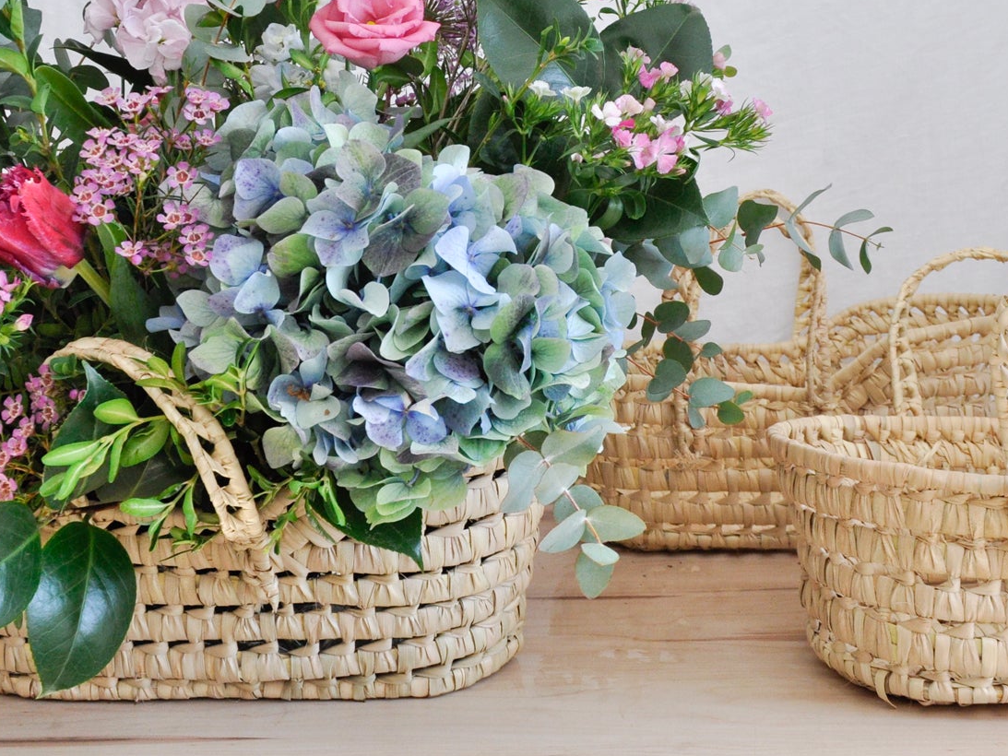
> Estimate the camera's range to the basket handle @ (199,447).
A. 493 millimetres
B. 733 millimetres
B
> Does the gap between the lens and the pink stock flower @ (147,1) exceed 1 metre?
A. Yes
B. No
B
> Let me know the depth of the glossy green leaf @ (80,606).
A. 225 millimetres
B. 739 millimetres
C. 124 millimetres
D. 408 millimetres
B
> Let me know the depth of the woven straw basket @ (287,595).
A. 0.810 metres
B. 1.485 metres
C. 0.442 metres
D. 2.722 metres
A
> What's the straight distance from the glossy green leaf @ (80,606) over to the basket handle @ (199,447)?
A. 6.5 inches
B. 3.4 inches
B
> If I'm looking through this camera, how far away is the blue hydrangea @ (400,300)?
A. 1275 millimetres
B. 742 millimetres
B
